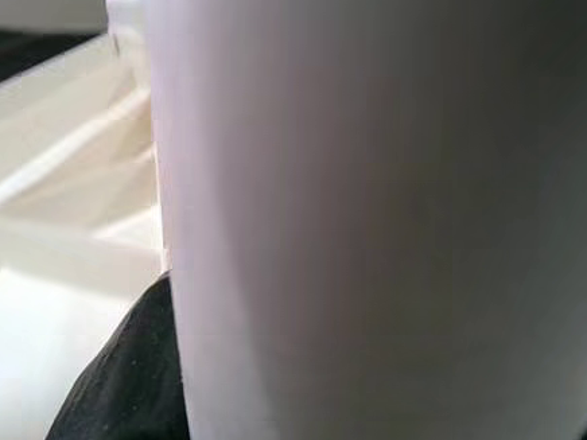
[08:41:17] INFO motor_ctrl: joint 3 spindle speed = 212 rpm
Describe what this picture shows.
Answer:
A blurry, pale grey surface fills most of the view at very close range, with creased cream-coloured material and a dark, rounded object at the left.
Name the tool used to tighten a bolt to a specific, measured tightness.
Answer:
A torque wrench
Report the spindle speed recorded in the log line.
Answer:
The recorded spindle speed is 212 rpm.
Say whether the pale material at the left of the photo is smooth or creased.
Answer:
It is creased, with folds visible in its upper part.
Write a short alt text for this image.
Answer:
Close-up of a plain, pale grey surface beside creased cream material and a dark rounded shape.
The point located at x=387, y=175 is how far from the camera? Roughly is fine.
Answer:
2 inches
